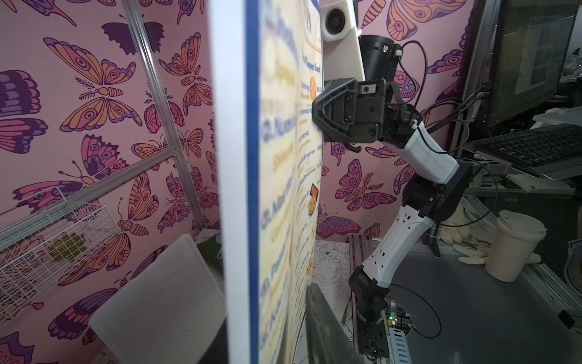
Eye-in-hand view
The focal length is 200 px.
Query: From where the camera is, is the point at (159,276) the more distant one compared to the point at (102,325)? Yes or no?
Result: yes
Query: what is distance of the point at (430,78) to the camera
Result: 57.1 centimeters
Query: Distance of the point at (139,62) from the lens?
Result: 74.9 centimeters
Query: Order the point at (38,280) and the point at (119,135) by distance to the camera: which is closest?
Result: the point at (38,280)
